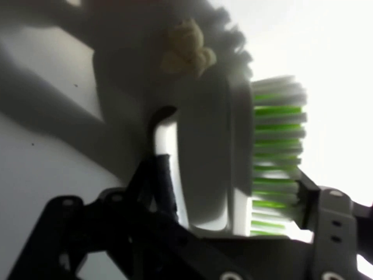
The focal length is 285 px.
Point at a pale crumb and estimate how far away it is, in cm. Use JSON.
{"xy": [189, 50], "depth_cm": 12.7}
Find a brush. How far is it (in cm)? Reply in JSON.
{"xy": [206, 155], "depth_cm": 15.4}
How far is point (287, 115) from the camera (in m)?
0.126
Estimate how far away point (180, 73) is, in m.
0.135
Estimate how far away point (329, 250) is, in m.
0.080
